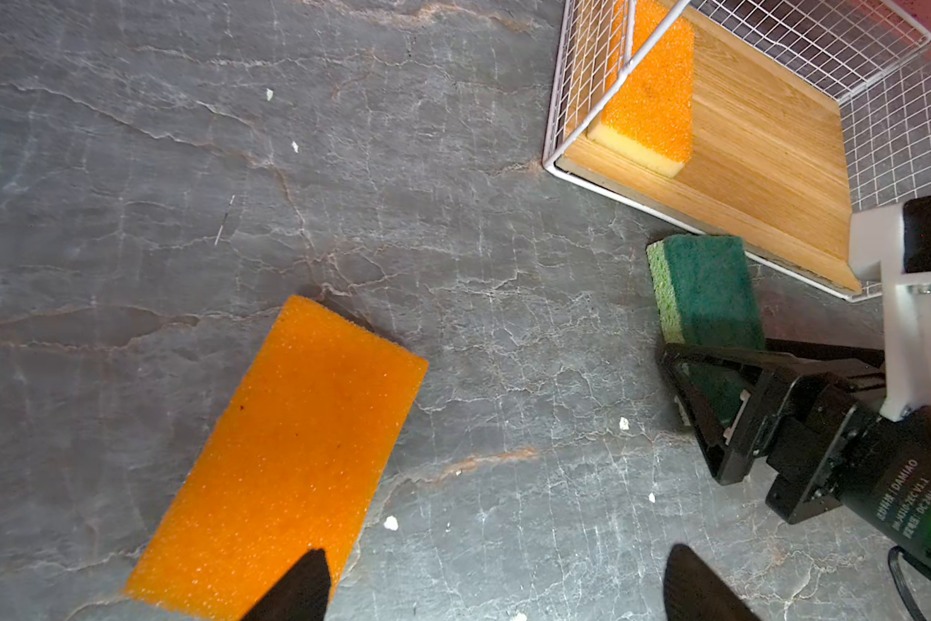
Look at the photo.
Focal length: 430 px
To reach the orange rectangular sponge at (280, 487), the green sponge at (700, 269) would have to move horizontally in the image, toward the left.
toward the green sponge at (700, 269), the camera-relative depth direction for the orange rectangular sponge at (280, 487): farther
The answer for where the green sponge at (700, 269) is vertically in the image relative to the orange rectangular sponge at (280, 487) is up.
